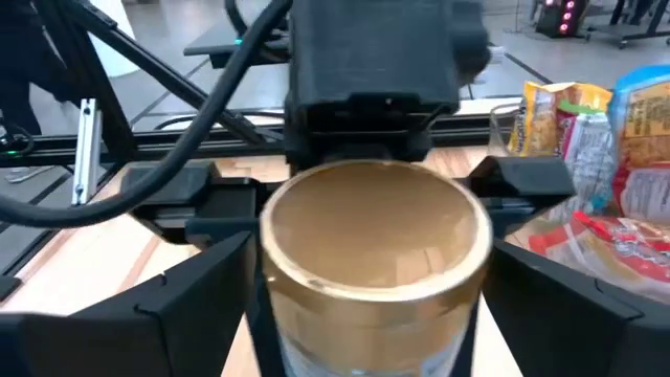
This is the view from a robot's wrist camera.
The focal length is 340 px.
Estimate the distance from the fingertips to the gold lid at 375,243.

1.3cm

